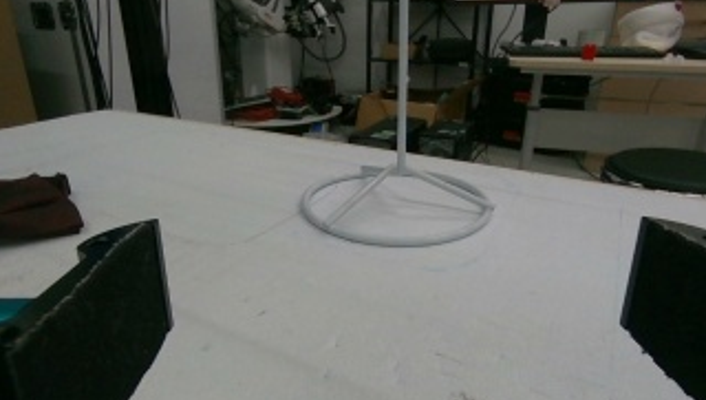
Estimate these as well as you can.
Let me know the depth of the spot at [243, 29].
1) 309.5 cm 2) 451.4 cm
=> 1) 309.5 cm
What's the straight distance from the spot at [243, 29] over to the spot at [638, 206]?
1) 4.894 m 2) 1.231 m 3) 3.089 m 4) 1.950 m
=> 3) 3.089 m
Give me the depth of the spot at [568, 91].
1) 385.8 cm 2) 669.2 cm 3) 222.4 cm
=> 3) 222.4 cm
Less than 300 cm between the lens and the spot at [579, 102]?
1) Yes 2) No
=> 1) Yes
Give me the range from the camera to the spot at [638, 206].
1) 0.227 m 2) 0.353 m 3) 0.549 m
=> 2) 0.353 m
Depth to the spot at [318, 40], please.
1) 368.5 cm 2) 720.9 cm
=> 1) 368.5 cm
